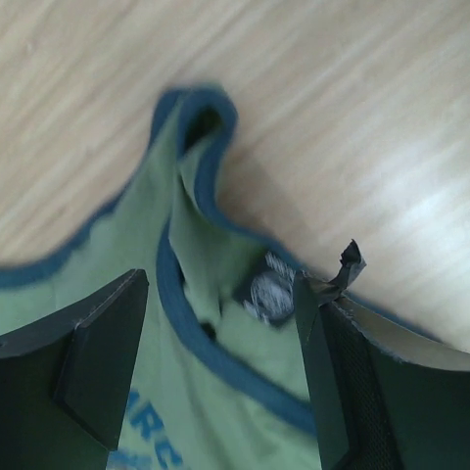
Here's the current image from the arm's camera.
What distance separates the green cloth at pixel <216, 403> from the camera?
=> The camera depth at the green cloth at pixel <216, 403> is 26.0 cm.
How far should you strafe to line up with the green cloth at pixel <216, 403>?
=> To line the gripper up with the green cloth at pixel <216, 403>, it needs to move 0.3 cm to the left.
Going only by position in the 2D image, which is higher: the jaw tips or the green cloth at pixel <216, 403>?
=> In the 2D image, the jaw tips appear higher than the green cloth at pixel <216, 403>.
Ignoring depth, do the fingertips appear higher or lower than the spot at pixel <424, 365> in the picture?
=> In the picture, the fingertips appear higher than the spot at pixel <424, 365>.
